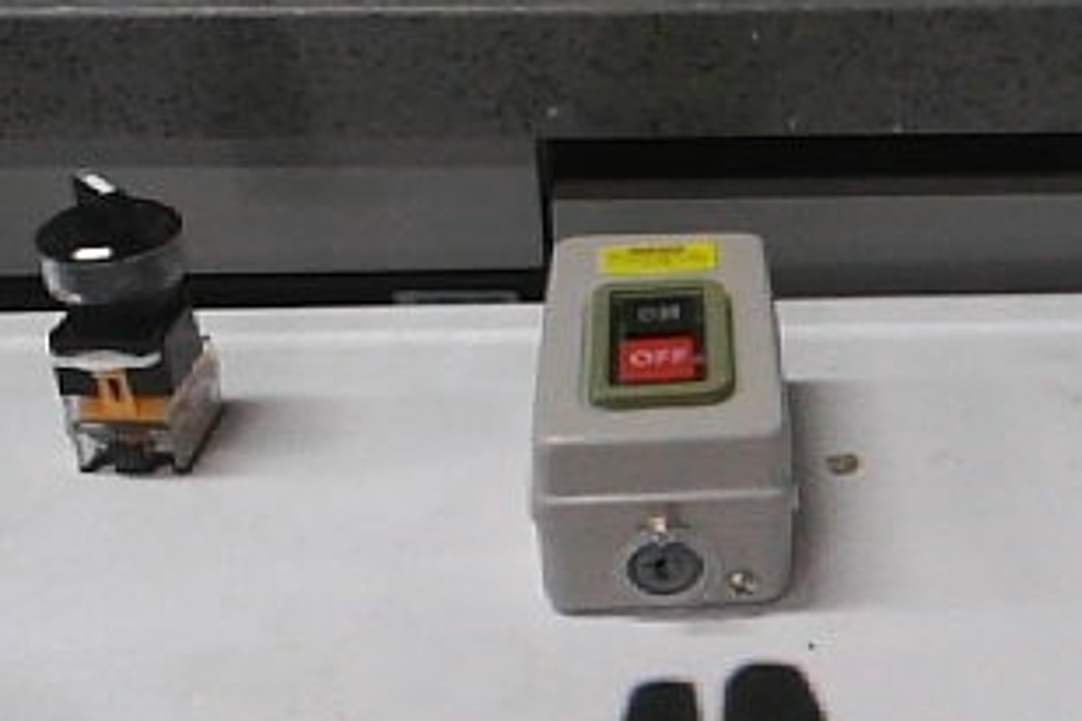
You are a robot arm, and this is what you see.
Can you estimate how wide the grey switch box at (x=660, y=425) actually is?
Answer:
6 cm wide.
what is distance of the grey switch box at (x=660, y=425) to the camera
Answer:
I'd say 37 cm.
